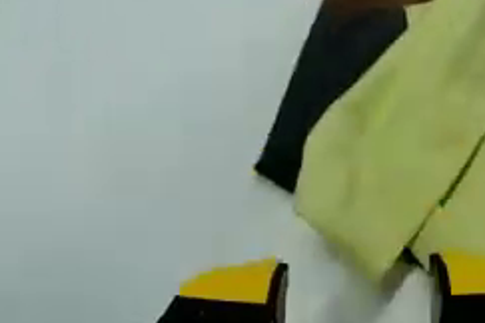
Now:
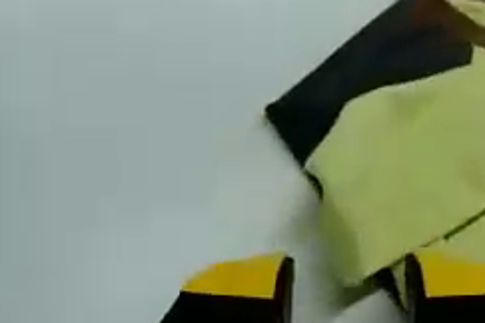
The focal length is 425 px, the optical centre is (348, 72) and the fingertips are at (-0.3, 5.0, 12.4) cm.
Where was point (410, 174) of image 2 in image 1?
[388, 164]
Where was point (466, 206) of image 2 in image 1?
[450, 167]
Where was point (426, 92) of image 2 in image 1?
[378, 77]
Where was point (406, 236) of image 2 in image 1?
[405, 221]
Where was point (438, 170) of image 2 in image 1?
[412, 146]
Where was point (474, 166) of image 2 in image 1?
[443, 127]
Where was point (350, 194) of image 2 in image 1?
[339, 215]
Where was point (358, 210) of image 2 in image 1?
[354, 223]
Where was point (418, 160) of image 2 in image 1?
[391, 147]
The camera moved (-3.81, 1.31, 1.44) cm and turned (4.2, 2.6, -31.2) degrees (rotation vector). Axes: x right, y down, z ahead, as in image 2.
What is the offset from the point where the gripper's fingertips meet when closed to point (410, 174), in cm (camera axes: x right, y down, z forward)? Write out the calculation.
Match in image 1: (388, 164)
Lens distortion: small
With the camera's turn undone = (388, 164) rotated by (-4.2, -2.6, 31.2) degrees = (307, 198)
Disparity in x = 307 − 410 = -103 px
Pixels from centre = 307 − 348 = -41 px
Depth = (focal length × move right − pixels from centre × move ahead) / disparity = (425 × (-3.81) − (-41) × 1.44) / (-103) = (-1619.25 − (-59.04)) / (-103) = -1560.21 / (-103) = 15.1 cm
Right of the camera = (x − centre x) × depth / focal length = (410 − 348) × 15.1 / 425 = 2.2 cm
Down from the camera = (y − centre y) × depth / focal length = (174 − 72) × 15.1 / 425 = 3.6 cm
From the fingertips = (right, down, depth) − fingertips = (2.2, 3.6, 15.1) − (-0.3, 5.0, 12.4) = (2.5, -1.4, 2.7) cm
Between the fingers? no
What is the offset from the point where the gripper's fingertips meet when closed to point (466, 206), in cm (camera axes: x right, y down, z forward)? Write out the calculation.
Match in image 1: (450, 167)
Lens distortion: large, but it has little effect on this depth
With the camera's turn undone = (450, 167) rotated by (-4.2, -2.6, 31.2) degrees = (360, 233)
Disparity in x = 360 − 466 = -106 px
Pixels from centre = 360 − 348 = 12 px
Depth = (focal length × move right − pixels from centre × move ahead) / disparity = (425 × (-3.81) − 12 × 1.44) / (-106) = (-1619.25 − 17.28) / (-106) = -1636.53 / (-106) = 15.4 cm
Right of the camera ≈ 4.6 cm
Down from the camera ≈ 5.2 cm
From the fingertips = (right, down, depth) − fingertips = (4.6, 5.2, 15.4) − (-0.3, 5.0, 12.4) = (4.9, 0.2, 3.0) cm
Between the fingers? no
